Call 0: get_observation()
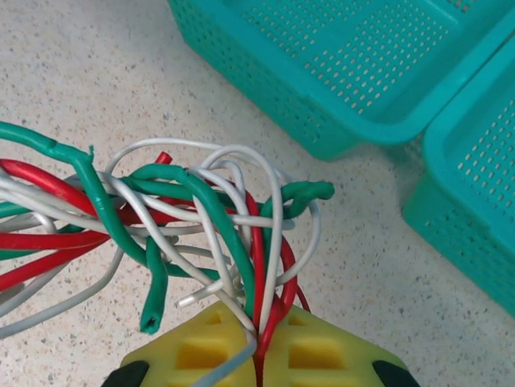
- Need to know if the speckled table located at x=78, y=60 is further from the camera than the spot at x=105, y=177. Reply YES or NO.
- YES.
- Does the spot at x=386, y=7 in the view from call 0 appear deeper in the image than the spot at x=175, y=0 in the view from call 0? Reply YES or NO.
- YES.
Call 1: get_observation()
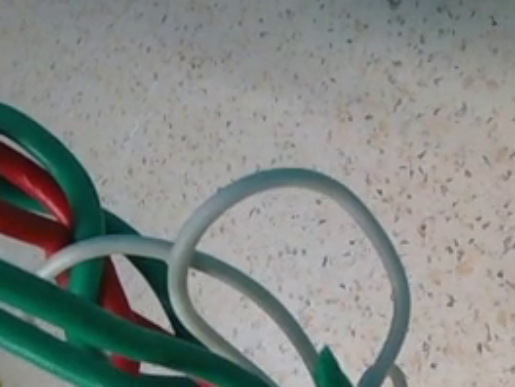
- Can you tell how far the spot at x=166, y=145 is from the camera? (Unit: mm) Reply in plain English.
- The depth of the spot at x=166, y=145 is 367mm.
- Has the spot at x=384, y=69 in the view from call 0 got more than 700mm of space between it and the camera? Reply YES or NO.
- NO.
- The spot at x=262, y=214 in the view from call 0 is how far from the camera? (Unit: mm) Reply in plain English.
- From the look of it, the spot at x=262, y=214 in the view from call 0 is 71mm from the camera.
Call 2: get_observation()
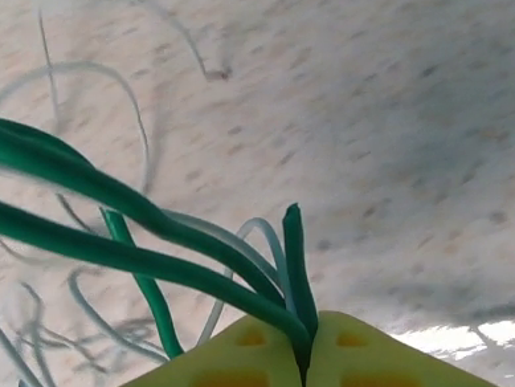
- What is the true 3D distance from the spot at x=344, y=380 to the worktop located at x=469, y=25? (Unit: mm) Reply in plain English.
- From the spot at x=344, y=380 to the worktop located at x=469, y=25 it is 101mm.
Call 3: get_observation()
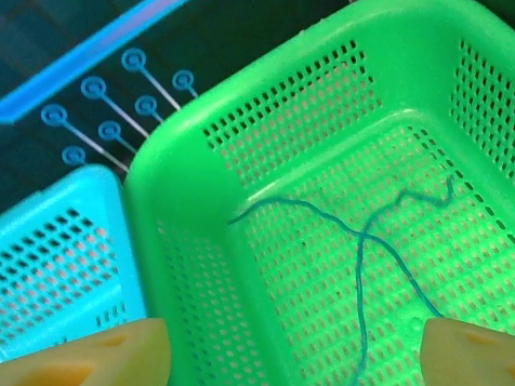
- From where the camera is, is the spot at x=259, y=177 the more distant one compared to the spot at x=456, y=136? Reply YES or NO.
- YES.
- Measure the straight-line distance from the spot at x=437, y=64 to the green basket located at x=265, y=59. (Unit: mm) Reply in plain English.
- A straight line from the spot at x=437, y=64 to the green basket located at x=265, y=59 would be 121mm long.
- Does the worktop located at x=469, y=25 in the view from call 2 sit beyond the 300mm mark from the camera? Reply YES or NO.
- NO.
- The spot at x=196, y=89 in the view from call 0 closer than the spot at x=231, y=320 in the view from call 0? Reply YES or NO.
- NO.
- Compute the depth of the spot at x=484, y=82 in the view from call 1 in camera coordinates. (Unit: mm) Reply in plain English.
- The camera sees the spot at x=484, y=82 in the view from call 1 at a depth of 225mm.
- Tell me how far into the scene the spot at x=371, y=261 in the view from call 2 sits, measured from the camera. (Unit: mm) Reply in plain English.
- The estimated depth of the spot at x=371, y=261 in the view from call 2 from the camera is 152mm.
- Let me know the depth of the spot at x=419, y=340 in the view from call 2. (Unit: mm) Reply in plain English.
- The spot at x=419, y=340 in the view from call 2 has a depth from the camera of 152mm.
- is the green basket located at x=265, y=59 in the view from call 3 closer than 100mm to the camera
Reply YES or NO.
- NO.
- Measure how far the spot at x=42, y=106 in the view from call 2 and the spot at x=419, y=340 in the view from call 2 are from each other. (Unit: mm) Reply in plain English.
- In the real scene, the spot at x=42, y=106 in the view from call 2 and the spot at x=419, y=340 in the view from call 2 are separated by 147mm, point to point.
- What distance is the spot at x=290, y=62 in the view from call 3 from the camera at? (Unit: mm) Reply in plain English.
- The image puts the spot at x=290, y=62 in the view from call 3 at a depth of 294mm.
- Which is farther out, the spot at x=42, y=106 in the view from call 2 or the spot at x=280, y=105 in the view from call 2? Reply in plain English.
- Of the spot at x=42, y=106 in the view from call 2 and the spot at x=280, y=105 in the view from call 2, the one farther from the camera is the spot at x=42, y=106 in the view from call 2.
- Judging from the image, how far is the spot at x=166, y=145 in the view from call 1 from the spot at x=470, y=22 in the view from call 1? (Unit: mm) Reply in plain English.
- The segment joining the spot at x=166, y=145 in the view from call 1 and the spot at x=470, y=22 in the view from call 1 has a length of 176mm.
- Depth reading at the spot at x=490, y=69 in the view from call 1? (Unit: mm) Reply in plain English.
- Along the camera's viewing axis, the spot at x=490, y=69 in the view from call 1 is 223mm out.
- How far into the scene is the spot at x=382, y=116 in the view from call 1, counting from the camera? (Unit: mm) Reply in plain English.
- The estimated depth of the spot at x=382, y=116 in the view from call 1 from the camera is 257mm.
